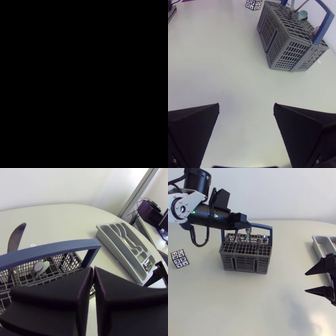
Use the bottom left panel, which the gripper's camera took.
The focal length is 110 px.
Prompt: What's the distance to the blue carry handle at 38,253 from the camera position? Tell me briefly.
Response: Looks like 129 millimeters.

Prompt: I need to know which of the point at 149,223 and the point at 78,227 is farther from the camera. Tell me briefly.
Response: My answer is the point at 149,223.

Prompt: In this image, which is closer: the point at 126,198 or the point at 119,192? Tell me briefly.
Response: The point at 119,192 sits closer.

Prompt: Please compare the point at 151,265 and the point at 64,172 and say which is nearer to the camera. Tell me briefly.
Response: Closer: the point at 64,172

